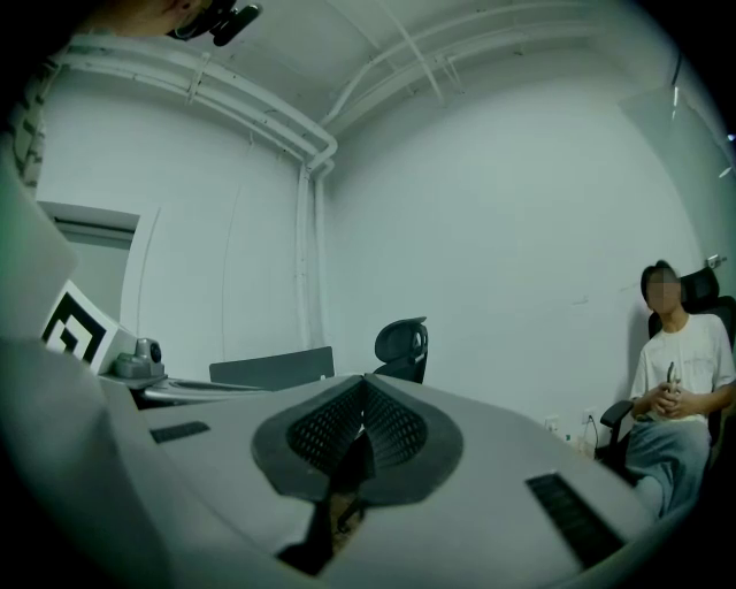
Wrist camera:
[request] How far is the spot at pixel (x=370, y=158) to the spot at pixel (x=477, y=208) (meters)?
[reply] Approximately 1.168 meters.
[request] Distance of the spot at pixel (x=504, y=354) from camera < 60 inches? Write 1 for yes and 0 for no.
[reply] 1
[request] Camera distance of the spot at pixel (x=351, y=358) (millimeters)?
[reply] Maybe 1347 millimeters.
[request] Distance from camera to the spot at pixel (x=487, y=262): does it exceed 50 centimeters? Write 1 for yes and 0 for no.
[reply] 1
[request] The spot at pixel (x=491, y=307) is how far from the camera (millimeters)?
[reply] I'd say 875 millimeters.
